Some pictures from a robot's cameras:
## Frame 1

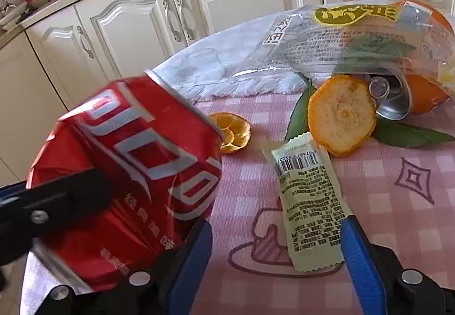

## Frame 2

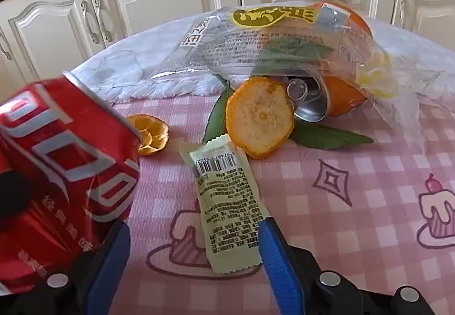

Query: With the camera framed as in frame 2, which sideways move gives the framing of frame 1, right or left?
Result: left
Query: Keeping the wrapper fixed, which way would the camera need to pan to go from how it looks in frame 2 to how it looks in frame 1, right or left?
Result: left
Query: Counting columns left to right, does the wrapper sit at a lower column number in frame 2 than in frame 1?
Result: yes
